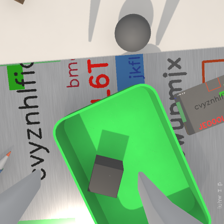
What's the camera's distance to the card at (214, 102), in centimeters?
It's roughly 28.3 centimeters from the lens.
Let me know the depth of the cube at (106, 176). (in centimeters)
Approximately 25.6 centimeters.
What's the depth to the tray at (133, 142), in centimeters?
Around 28.7 centimeters.
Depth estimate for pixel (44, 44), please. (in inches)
The camera is 11.0 inches from pixel (44, 44).
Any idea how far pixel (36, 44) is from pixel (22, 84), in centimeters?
Roughly 5.1 centimeters.
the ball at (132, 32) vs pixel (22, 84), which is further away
Pixel (22, 84) is deeper.
